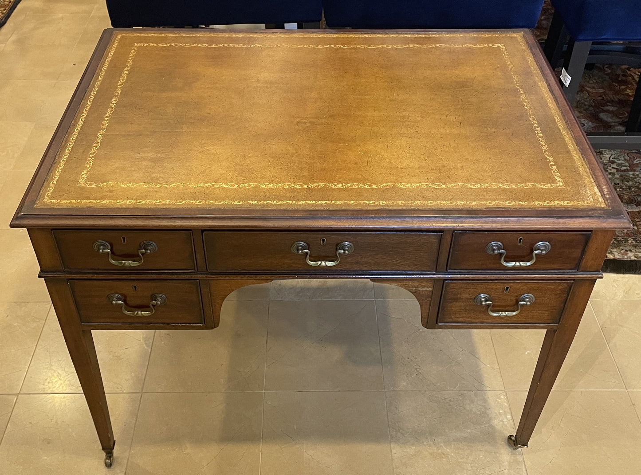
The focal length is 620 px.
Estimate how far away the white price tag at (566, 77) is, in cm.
218.4
